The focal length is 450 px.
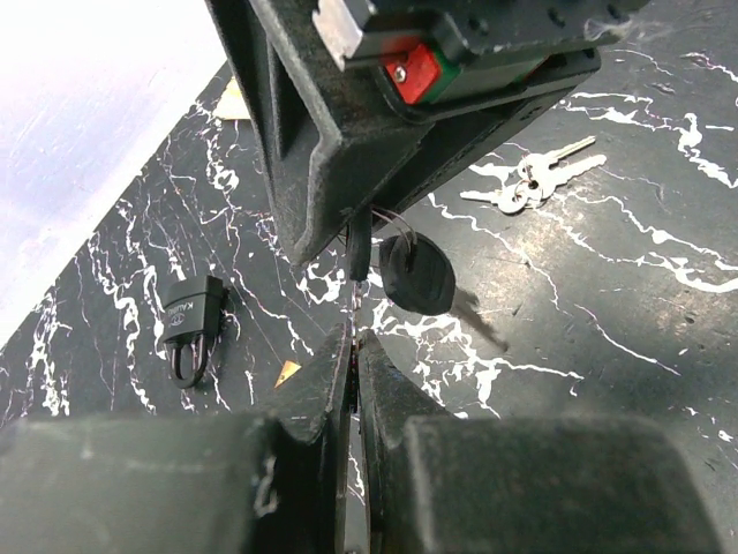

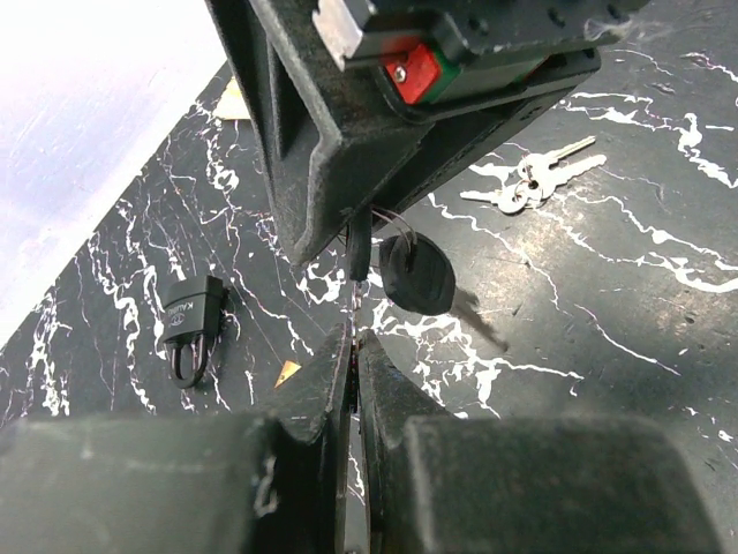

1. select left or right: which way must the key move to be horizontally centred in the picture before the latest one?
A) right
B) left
B
